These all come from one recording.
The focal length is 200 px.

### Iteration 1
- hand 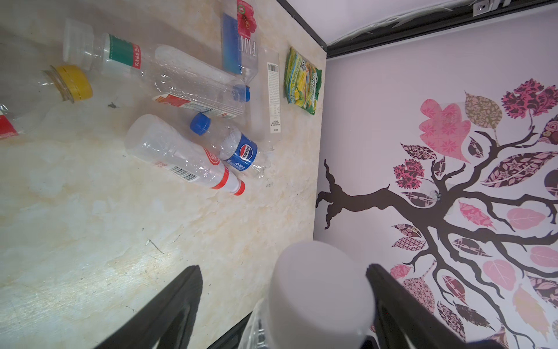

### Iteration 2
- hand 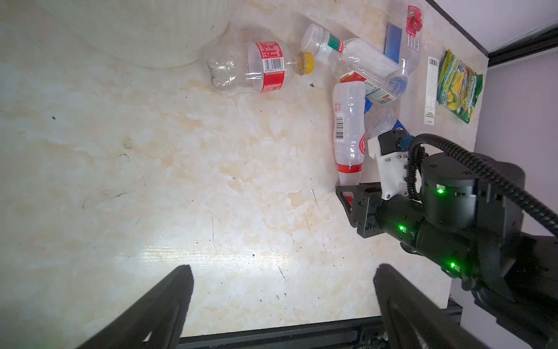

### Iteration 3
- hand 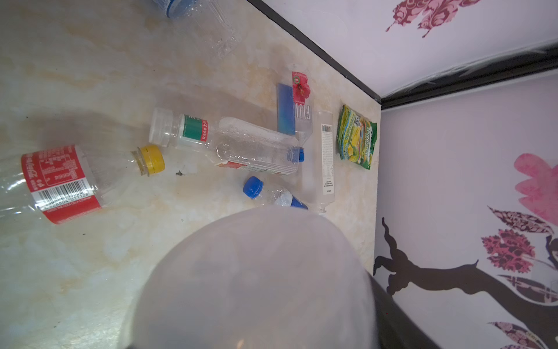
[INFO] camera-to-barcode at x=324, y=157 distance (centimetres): 37.1
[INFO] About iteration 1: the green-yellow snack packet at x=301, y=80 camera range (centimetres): 52.5
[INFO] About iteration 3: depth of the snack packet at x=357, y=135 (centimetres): 51.2
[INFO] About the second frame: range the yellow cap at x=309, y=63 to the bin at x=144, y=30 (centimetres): 21.1
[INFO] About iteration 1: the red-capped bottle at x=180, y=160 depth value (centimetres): 25.9
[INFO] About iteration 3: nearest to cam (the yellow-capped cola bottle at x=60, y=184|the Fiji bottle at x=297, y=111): yellow-capped cola bottle
